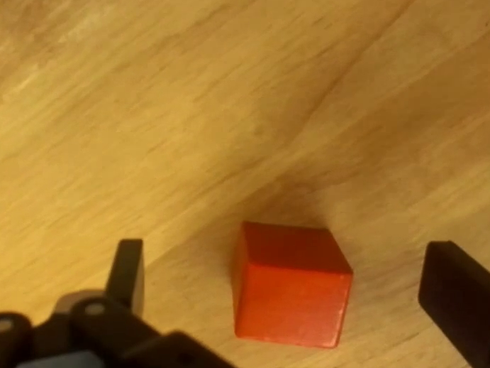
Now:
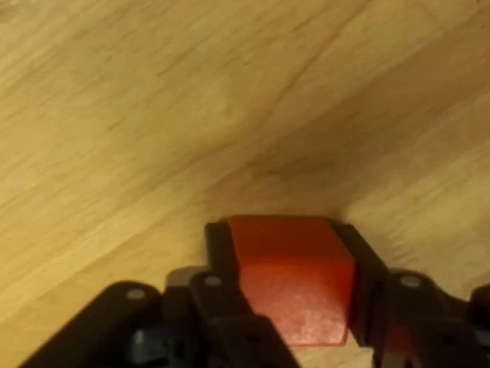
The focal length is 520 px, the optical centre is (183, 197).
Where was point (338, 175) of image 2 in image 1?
[362, 185]
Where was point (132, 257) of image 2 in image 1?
[172, 267]
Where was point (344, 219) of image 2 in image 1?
[369, 224]
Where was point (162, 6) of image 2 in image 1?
[197, 39]
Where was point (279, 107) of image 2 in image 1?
[305, 126]
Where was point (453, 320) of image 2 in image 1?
on the gripper
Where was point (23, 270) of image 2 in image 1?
[73, 281]
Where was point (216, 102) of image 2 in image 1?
[248, 123]
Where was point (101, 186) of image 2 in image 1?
[143, 203]
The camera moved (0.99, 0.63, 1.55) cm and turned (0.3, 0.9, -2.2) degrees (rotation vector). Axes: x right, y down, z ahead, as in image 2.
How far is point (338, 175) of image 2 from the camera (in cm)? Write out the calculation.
In image 1: (362, 185)
Lens distortion: small
Corrected for the turn = (362, 185) rotated by (-0.3, -0.9, 2.2) degrees = (353, 194)
Disparity in y = 194 − 175 = 19 px
Pixels from centre = 194 − 197 = -3 px
Depth = (focal length × move down − pixels from centre × move ahead) ÷ disparity = (520 × 0.63 − (-3) × 1.55) ÷ 19 = (327.6 − (-4.65)) ÷ 19 = 332.25 ÷ 19 = 17.5 cm
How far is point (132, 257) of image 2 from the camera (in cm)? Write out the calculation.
In image 1: (172, 267)
Lens distortion: small
Corrected for the turn = (172, 267) rotated by (-0.3, -0.9, 2.2) degrees = (161, 269)
Disparity in x = 161 − 132 = 29 px
Pixels from centre = 161 − 183 = -22 px
Depth = (focal length × move right − pixels from centre × move ahead) ÷ disparity = (520 × 0.99 − (-22) × 1.55) ÷ 29 = (514.8 − (-34.1)) ÷ 29 = 548.9 ÷ 29 = 18.9 cm
